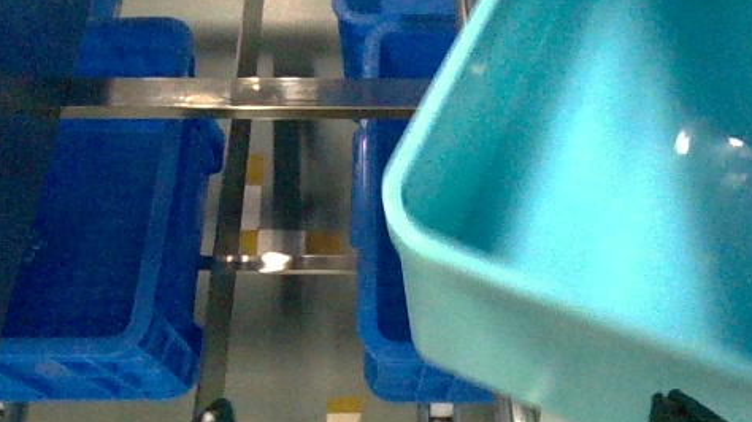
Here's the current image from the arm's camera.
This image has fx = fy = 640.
the light turquoise rectangular plastic tub fingertip range (centimeters): 20
